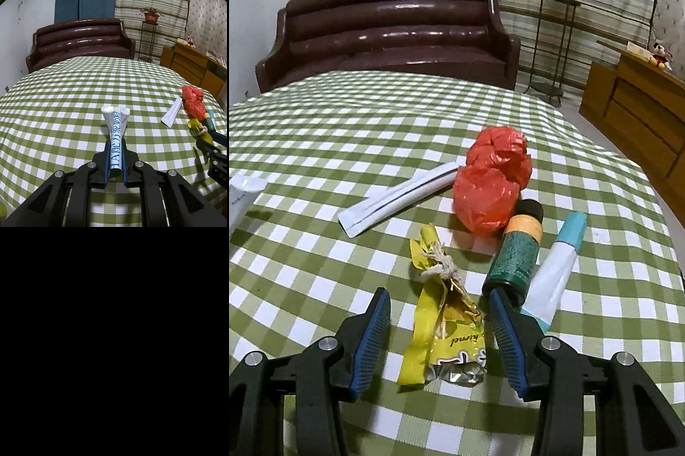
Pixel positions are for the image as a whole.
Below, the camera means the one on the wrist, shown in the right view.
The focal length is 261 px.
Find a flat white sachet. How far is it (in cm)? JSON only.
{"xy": [398, 202], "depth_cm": 17.4}
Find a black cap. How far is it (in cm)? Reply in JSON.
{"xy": [530, 208], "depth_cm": 15.4}
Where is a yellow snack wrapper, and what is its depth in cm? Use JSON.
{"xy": [440, 329], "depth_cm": 11.4}
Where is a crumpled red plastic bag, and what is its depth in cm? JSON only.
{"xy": [492, 180], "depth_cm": 15.1}
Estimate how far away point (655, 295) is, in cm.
12.6
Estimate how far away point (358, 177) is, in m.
0.202
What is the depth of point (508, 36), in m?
1.402
